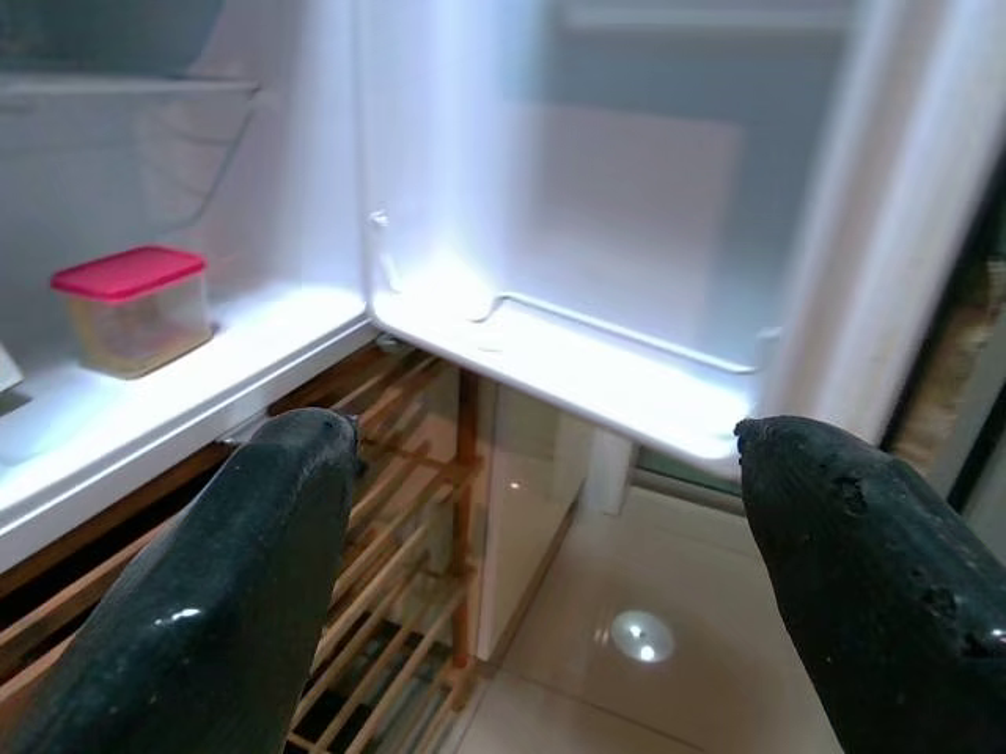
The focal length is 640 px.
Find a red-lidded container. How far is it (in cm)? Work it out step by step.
Position in the image: (132, 307)
Edges: (75, 331), (207, 290)
Size in pixels = √((207 - 75)² + (331 - 290)²) = 138 px
True size ≈ 9.2 cm
Distance from the camera = focal length · true size / size in pixels = 640 · 9.2 / 138 = 42.7 cm
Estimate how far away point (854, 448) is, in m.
0.077
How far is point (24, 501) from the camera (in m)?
0.315
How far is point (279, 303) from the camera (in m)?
0.531
